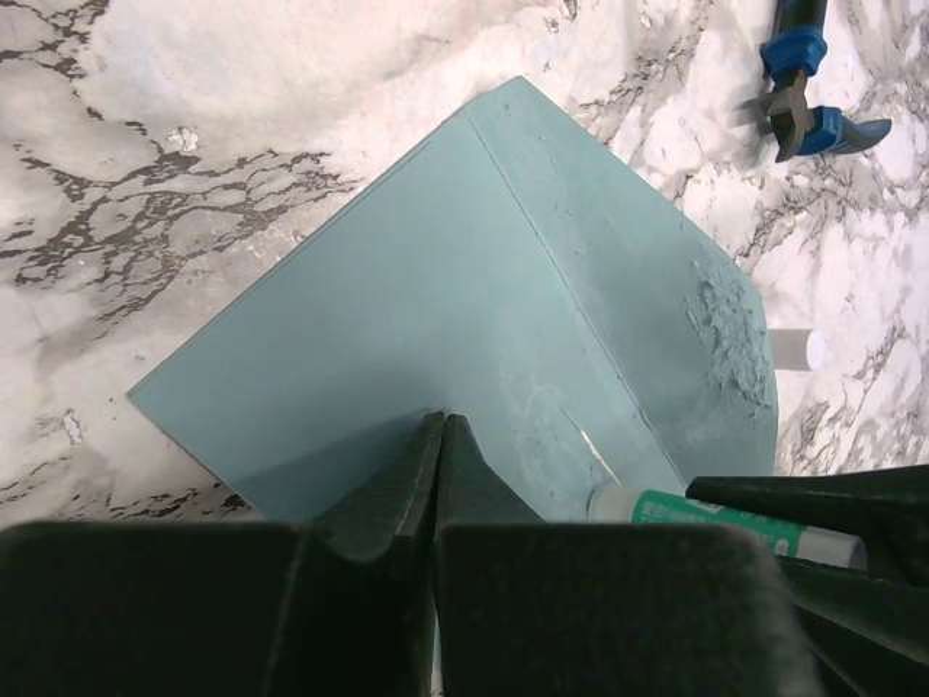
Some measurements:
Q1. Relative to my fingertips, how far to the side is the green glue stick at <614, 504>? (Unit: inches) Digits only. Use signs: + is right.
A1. 2.2

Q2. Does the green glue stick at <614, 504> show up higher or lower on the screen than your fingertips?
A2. lower

